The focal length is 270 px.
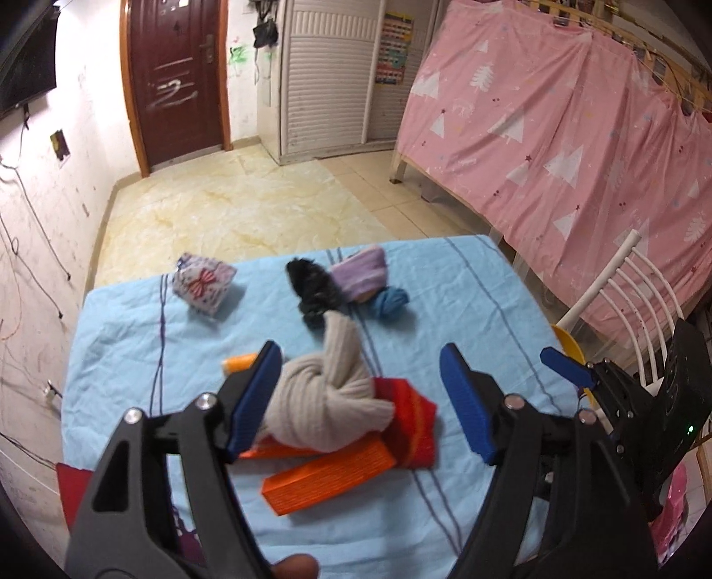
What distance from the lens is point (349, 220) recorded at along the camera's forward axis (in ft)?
5.238

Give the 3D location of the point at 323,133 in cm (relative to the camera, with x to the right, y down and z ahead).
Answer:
(-29.2, -117.3, 195.5)

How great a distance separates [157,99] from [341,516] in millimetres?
2646

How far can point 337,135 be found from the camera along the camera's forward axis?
2.027 metres

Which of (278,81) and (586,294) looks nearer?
(586,294)

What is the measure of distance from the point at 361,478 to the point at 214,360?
159 mm

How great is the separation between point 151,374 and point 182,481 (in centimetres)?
10.4

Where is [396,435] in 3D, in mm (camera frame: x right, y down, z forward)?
(27, 117, 183)

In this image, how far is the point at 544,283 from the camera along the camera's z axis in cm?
116.6

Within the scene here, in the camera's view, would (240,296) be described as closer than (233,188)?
Yes

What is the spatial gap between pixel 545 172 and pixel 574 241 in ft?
1.204

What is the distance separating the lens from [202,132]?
1871mm

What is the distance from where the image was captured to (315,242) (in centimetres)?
144.2

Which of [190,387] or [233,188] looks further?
[233,188]

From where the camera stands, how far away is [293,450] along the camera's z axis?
15.9 cm

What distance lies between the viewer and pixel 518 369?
246 millimetres

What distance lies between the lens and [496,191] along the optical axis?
127.7 cm

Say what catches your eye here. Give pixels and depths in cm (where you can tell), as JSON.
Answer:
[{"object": "white chair", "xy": [623, 285]}, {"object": "knotted beige cloth", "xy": [329, 401], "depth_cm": 14.4}, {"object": "blue ball", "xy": [392, 300], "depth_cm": 25.2}, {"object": "red packet", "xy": [410, 414], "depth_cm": 19.4}, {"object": "tabletop", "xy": [445, 276], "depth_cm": 32.0}, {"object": "patterned pouch", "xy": [203, 283], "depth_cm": 23.1}]
